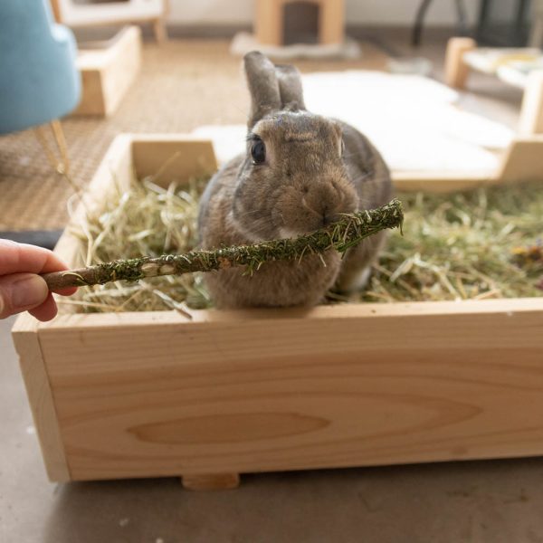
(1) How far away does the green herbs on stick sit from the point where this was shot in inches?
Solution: 30.1 inches.
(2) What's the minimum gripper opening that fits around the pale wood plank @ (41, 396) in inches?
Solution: 0.8 inches.
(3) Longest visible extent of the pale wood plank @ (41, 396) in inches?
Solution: 6.0 inches.
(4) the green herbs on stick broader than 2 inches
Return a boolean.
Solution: False
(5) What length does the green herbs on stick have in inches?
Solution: 11.6 inches.
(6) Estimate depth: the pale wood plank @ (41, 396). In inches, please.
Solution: 33.0 inches.
